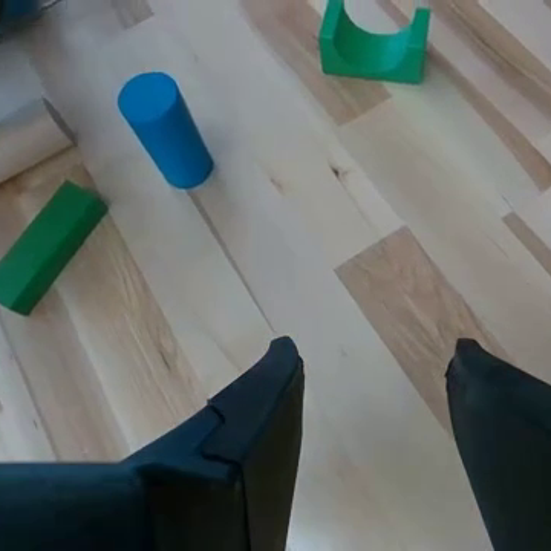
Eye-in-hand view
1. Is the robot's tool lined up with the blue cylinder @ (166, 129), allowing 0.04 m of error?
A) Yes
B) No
B)
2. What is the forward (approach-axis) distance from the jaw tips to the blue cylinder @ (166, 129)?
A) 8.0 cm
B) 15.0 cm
B)
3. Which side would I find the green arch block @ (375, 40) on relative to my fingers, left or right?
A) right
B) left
A)
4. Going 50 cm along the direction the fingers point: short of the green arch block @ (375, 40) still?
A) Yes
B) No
B)
